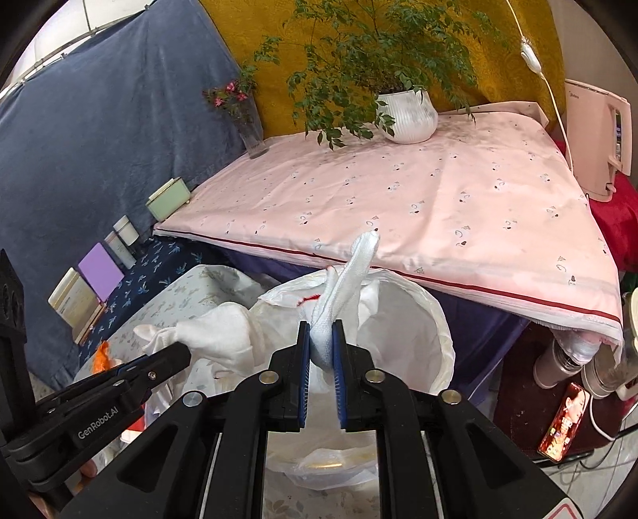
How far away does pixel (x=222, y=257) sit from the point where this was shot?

Pixel (x=222, y=257) sits about 92.2 centimetres away.

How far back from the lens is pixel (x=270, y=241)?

Roughly 40.6 centimetres.

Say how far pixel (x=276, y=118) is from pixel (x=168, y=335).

About 116.5 centimetres.

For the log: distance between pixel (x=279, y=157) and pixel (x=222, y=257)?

I get 44.6 centimetres.

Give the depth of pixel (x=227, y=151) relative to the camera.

Approximately 111.9 centimetres.

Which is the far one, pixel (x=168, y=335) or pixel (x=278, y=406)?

Probably pixel (x=168, y=335).

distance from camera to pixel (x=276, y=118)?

Approximately 101.8 centimetres.

